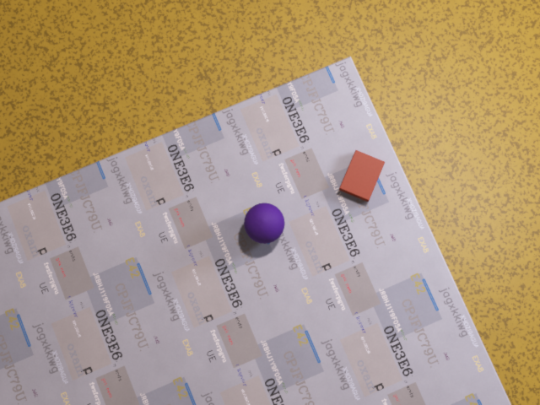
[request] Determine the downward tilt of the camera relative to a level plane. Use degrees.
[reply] 80°
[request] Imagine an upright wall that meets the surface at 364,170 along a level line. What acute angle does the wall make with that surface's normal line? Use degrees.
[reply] 0°
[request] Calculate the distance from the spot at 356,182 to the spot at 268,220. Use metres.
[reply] 0.142 m
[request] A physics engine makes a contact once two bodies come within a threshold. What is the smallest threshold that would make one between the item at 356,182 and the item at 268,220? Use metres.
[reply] 0.090 m
